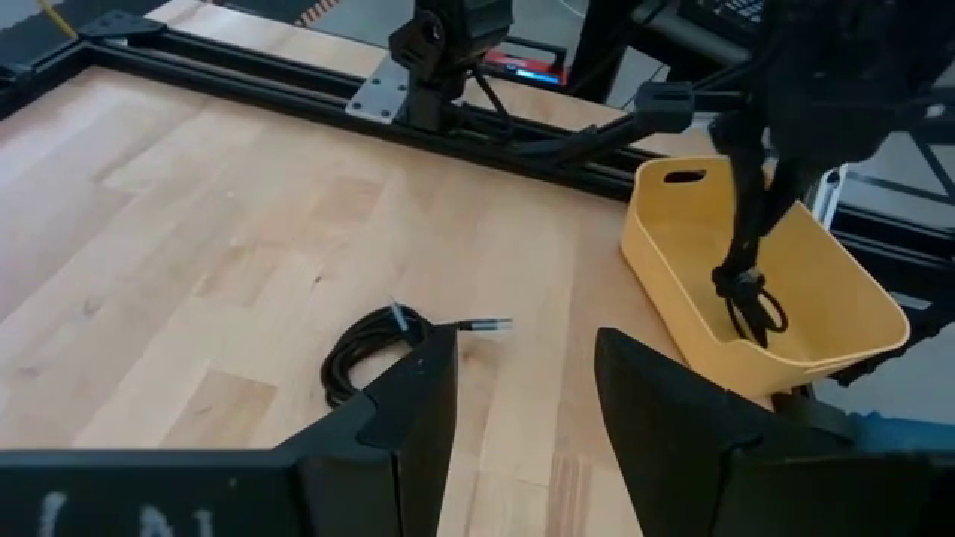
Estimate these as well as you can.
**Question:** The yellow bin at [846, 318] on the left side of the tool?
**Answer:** no

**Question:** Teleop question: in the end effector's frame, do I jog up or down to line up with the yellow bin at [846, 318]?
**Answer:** Shift down.

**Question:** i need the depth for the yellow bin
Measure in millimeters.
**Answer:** It's roughly 371 millimetres from the lens.

